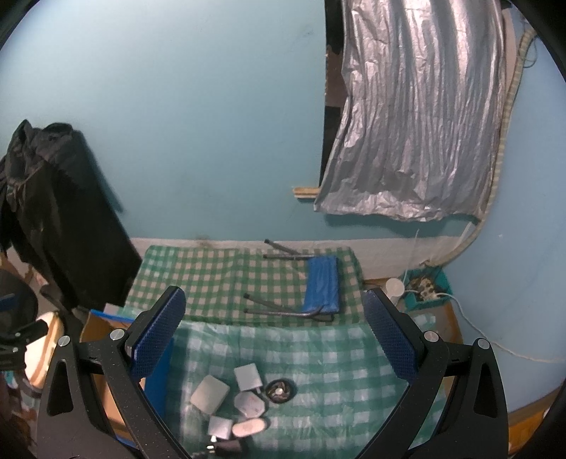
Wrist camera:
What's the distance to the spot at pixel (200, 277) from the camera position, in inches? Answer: 40.0 inches
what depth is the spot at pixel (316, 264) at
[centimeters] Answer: 94.4 centimeters
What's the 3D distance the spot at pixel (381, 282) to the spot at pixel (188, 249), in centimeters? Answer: 123.7 centimeters
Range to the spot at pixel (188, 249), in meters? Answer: 1.130 meters
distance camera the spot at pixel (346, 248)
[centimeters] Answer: 109.0 centimeters
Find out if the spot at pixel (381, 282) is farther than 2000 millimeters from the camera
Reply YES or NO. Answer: NO
